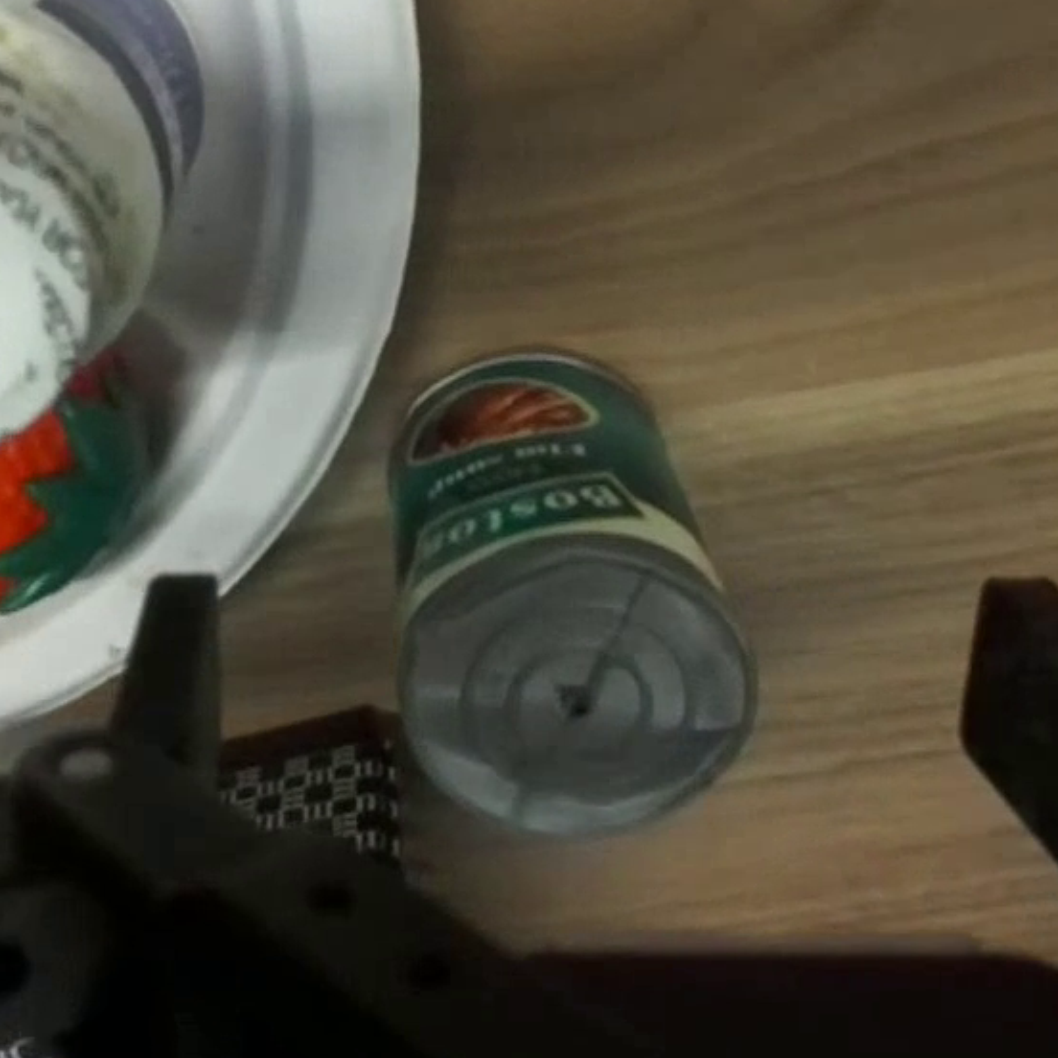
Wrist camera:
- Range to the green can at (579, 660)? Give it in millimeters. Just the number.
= 175
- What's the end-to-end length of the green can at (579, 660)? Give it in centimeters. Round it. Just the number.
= 7
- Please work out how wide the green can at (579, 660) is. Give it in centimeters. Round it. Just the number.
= 4
